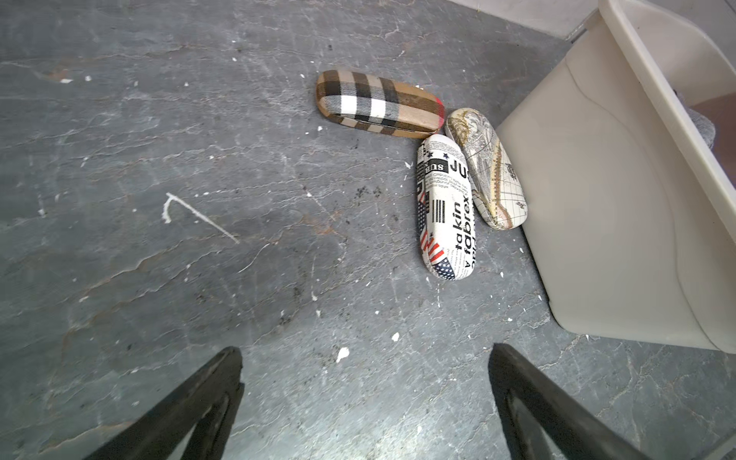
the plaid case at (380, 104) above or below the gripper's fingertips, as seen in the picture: above
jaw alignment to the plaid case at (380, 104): 15 millimeters right and 66 millimeters up
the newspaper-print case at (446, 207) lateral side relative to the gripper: right
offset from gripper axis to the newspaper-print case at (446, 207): 81 millimeters right and 20 millimeters down
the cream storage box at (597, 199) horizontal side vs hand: right
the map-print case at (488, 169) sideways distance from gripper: 147 millimeters right
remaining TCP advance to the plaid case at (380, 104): 239 millimeters
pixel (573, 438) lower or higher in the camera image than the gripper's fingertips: lower
